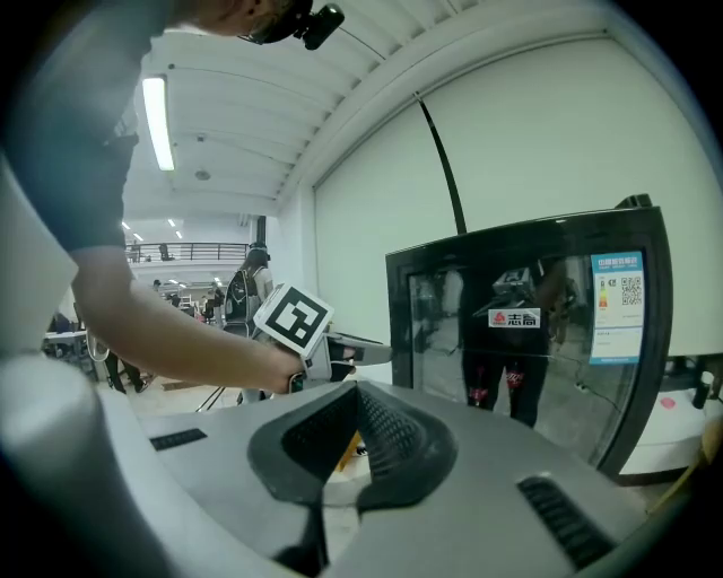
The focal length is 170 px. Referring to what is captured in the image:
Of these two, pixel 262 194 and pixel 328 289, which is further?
pixel 262 194

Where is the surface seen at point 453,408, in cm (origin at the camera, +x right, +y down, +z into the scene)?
(4.5, 5.6, 6.9)

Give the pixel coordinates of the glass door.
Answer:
(531, 339)

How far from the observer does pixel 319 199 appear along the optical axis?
203.4cm

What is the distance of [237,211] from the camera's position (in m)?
2.31

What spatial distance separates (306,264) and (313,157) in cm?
131.2

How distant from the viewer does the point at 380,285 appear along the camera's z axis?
4.464 feet

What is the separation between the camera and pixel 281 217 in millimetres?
2569

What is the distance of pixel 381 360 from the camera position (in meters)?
0.24

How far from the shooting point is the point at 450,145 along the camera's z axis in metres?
0.83

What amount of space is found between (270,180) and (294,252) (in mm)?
1266

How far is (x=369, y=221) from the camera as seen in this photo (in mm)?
1398

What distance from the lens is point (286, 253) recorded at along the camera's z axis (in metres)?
2.43

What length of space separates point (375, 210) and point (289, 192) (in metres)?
1.73

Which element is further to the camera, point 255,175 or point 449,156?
point 255,175

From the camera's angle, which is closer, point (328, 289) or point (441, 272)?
point (441, 272)

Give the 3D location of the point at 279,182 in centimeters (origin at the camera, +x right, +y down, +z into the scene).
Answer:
(-128.4, -175.7, 223.4)

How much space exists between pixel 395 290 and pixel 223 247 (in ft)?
21.95
